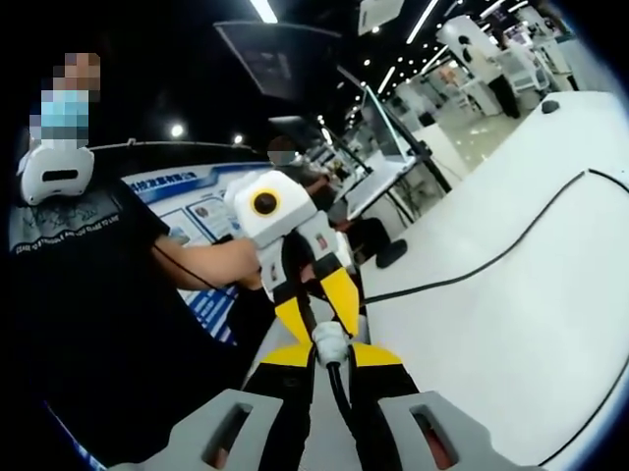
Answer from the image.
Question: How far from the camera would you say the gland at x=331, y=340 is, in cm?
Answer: 11.2

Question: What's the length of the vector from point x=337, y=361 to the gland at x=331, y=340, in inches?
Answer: 0.5

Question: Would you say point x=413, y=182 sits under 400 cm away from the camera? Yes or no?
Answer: Yes.

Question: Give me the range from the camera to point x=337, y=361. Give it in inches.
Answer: 4.1

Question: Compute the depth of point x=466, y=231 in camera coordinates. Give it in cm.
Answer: 36.7

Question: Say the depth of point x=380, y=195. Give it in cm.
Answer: 54.9

